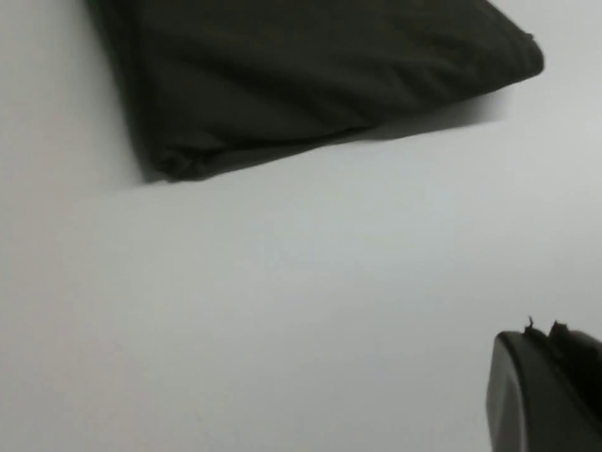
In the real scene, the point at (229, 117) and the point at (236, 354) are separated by 16.2 centimeters, point to point.
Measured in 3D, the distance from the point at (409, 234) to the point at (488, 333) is 9.6 centimeters.
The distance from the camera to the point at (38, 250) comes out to 35.7 centimeters.
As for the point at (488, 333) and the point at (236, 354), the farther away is the point at (488, 333).
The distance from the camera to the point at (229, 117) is 40.0 centimeters.
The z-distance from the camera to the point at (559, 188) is 50.6 centimeters.
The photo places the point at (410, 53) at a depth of 47.1 centimeters.
